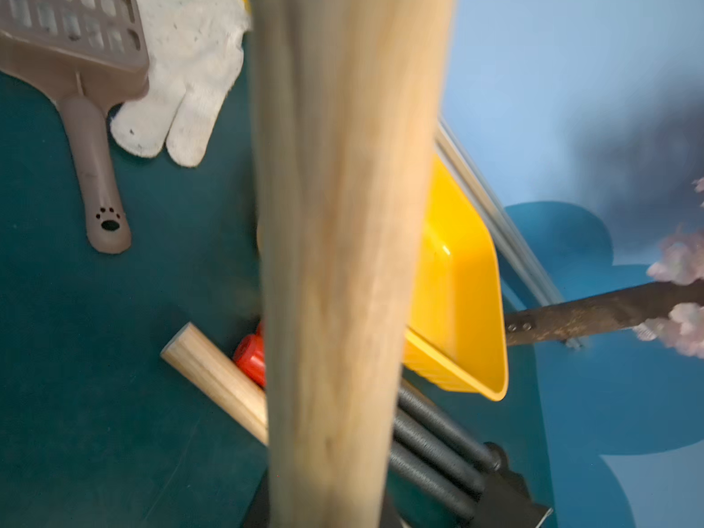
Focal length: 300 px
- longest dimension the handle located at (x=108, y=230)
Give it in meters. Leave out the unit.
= 0.088
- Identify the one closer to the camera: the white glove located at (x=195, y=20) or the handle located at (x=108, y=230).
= handle
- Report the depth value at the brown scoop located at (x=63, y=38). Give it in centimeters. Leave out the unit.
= 16.4
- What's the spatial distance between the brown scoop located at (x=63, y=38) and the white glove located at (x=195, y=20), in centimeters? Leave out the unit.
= 11.7
